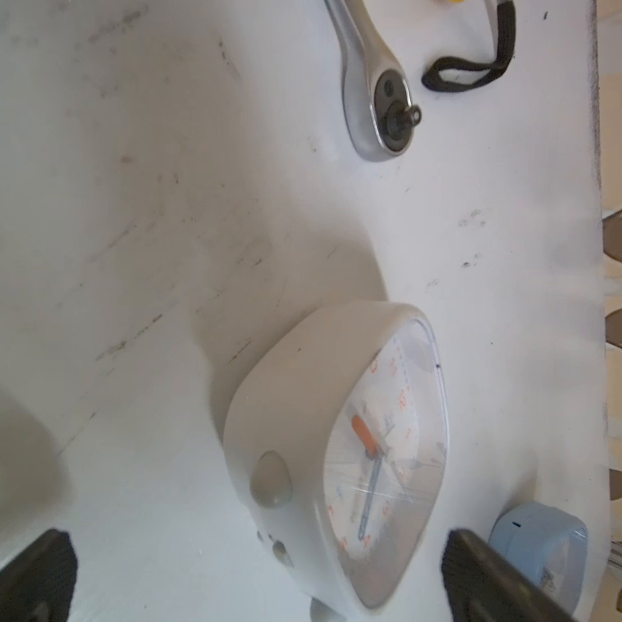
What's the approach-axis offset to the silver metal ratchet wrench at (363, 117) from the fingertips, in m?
about 0.104 m
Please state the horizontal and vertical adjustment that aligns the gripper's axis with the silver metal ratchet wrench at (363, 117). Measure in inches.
1.6 in to the right, then 3.7 in up
